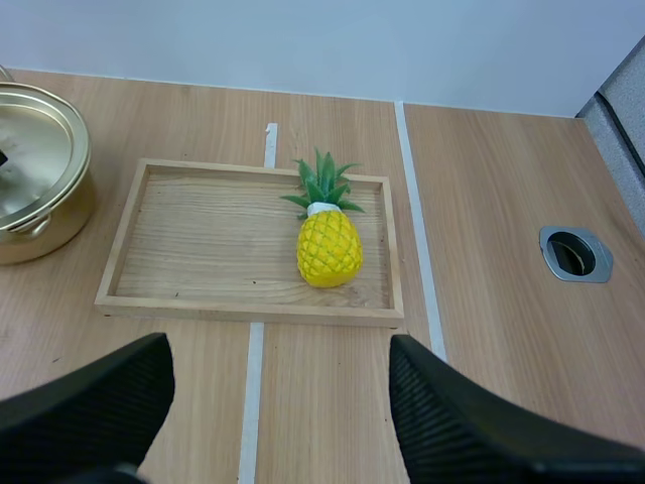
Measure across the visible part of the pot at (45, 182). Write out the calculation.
Physical size ≈ 14.8 cm
Edges: (47, 92), (47, 252)
Apparent size = 252 - 92 = 160 px
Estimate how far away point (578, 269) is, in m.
0.420
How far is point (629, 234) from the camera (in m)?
0.453
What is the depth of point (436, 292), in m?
0.384
